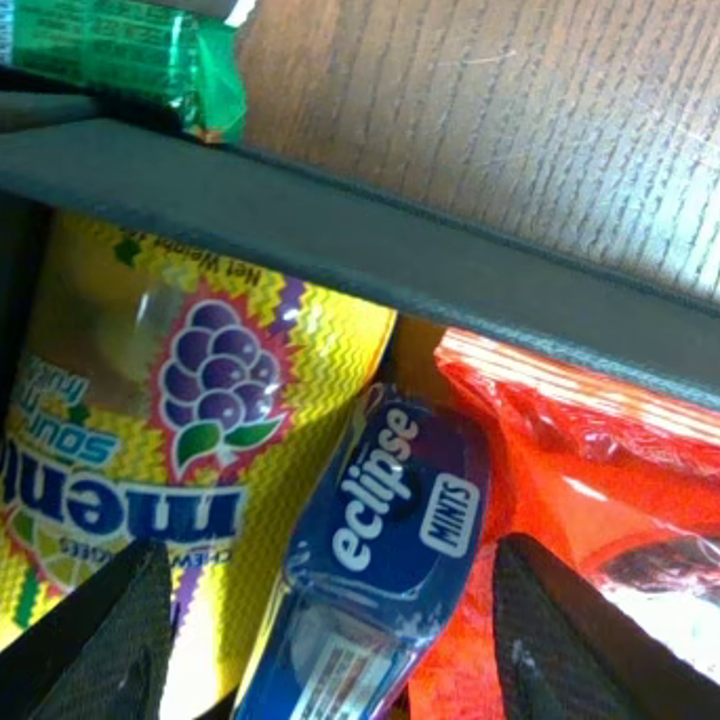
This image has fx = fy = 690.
**if the hand moves 2.6 centimeters straight ahead, does it still fall short of the green packet located at column 146, row 53**
Yes

**What distance lies between the blue Eclipse pack and the tips of the gripper? Use a full sentence.**
The gap between the jaw tips and the blue Eclipse pack is about 1.3 centimeters.

**I need to line up with the green packet located at column 146, row 53. How far sideways? Use a full sentence.**
To line the gripper up with the green packet located at column 146, row 53, it needs to move 3.1 centimeters to the left.

